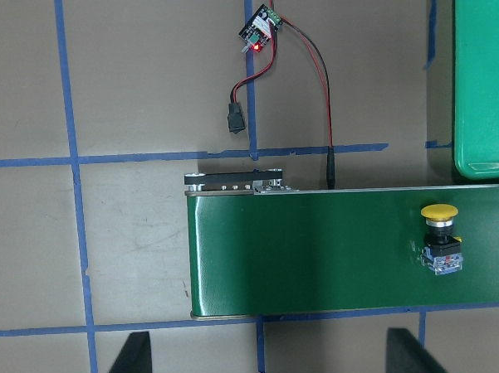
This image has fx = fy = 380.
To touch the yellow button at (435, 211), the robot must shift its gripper 22.4 cm to the right, 1.0 cm up and 30.5 cm forward.
